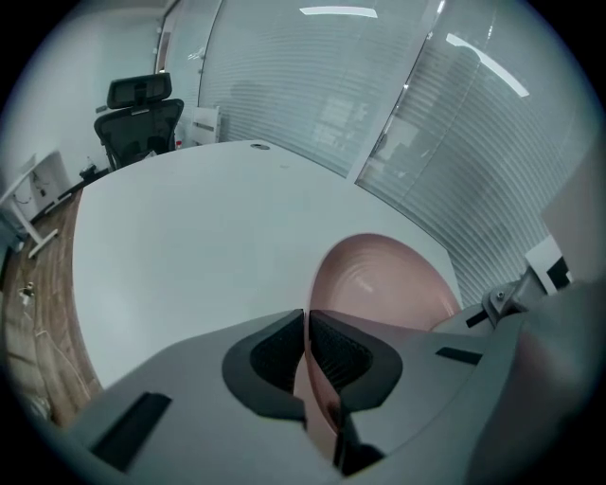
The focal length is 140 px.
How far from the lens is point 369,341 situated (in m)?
0.060

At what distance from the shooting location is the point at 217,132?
574mm

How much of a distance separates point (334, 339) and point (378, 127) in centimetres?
47.7

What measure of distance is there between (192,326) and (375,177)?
508 mm

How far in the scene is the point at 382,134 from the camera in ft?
1.031

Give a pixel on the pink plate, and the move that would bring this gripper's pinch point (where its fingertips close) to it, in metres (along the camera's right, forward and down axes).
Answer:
(383, 285), offset (0.089, 0.047, -0.001)

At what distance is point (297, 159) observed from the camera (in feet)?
1.362

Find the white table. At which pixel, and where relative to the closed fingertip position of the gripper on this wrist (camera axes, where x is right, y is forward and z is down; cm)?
(189, 246), offset (-12.9, 1.9, -4.9)

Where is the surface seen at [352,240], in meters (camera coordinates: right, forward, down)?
(0.057, 0.161, -0.003)

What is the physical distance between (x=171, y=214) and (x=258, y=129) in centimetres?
57.3

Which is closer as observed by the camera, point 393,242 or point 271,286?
point 271,286

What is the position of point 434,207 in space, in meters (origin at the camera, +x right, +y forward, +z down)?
(0.390, 0.333, -0.104)

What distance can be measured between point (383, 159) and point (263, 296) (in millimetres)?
457

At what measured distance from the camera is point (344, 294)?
14.6 centimetres

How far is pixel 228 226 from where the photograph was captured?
166mm

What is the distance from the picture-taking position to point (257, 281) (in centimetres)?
13.3

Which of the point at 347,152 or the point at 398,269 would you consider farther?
the point at 347,152

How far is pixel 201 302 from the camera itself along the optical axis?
0.332 feet

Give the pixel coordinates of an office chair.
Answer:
(142, 118)

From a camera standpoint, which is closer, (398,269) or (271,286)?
(271,286)
